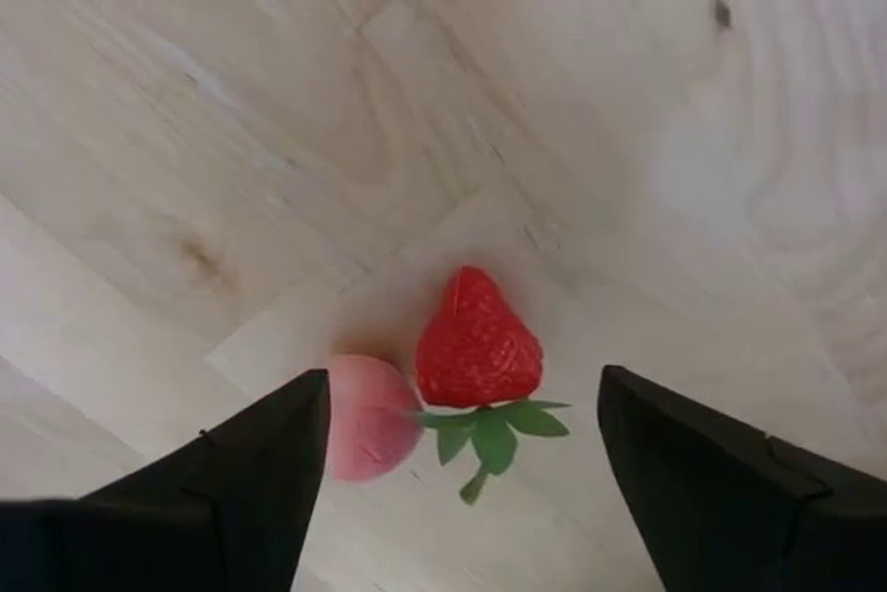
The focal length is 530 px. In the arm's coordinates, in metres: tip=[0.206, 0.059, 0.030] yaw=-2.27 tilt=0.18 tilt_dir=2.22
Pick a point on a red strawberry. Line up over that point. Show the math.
Red strawberry: at (480, 354)
Spot straight below the gripper: (457, 308)
Offset right in the picture ≈ 0.006 m
Offset up in the picture ≈ -0.009 m
Picture right, in the arm's axes = (cos(yaw), sin(yaw)) = (cos(-2.27), sin(-2.27)) = (-0.644, -0.765)
Picture up, in the arm's axes = (-sin(yaw), cos(yaw)) = (0.765, -0.644)
Move = offset right × picture right + offset up × picture up = 0.006 × (-0.644, -0.765) + (-0.009) × (0.765, -0.644) = (-0.011, 0.001) m
Target = tip + move = (0.206, 0.059) + (-0.011, 0.001) = (0.195, 0.060) m
Distance to move = √((-0.011)² + 0.001²) = 0.011 m
Lined up before the move (within 0.02 m)? 0.011 < 0.02, so yes
